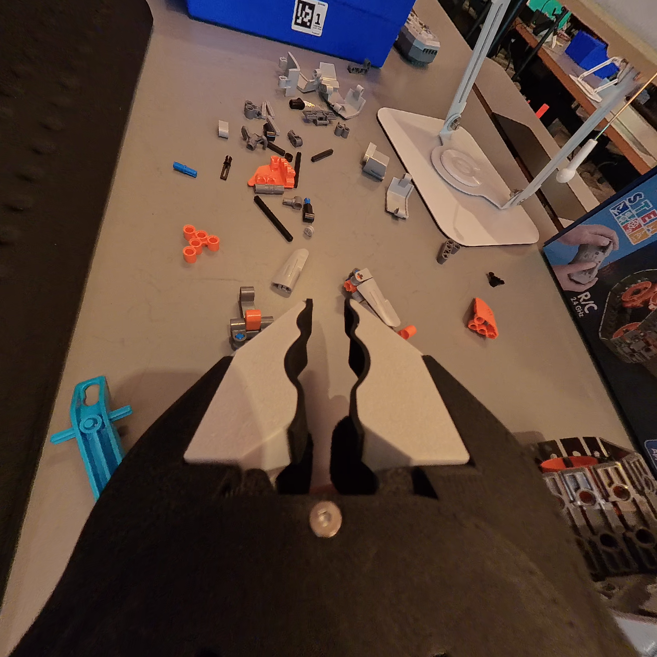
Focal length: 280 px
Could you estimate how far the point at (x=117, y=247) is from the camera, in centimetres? 16.9
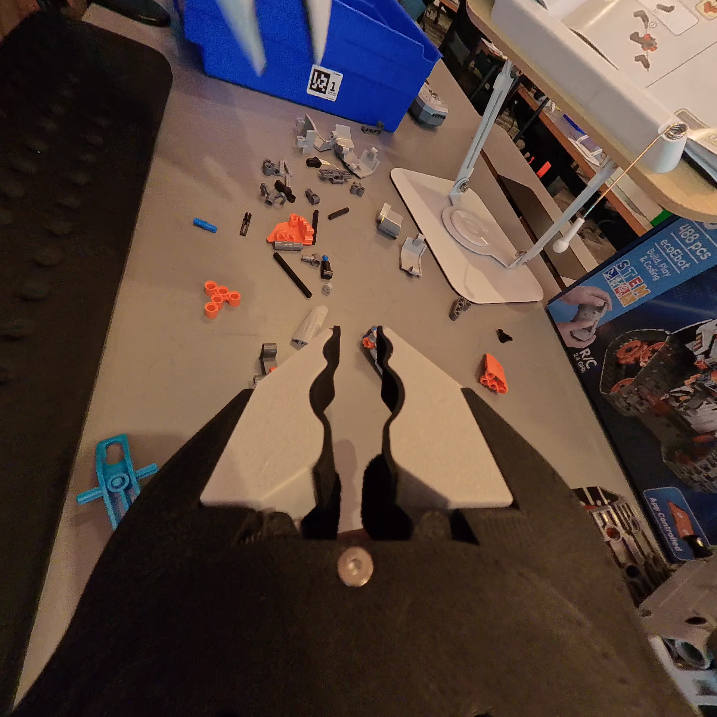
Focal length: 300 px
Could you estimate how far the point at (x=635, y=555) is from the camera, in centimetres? 14.0
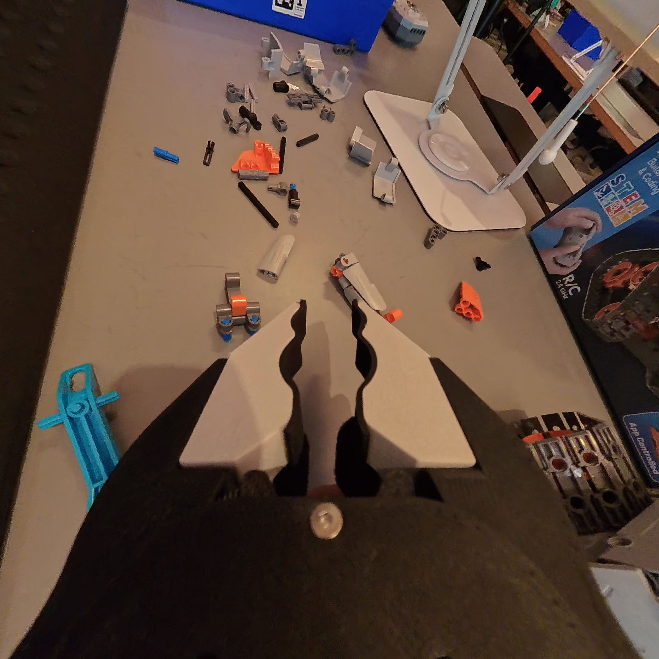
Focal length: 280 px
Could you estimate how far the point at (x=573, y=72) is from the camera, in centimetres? 140.1
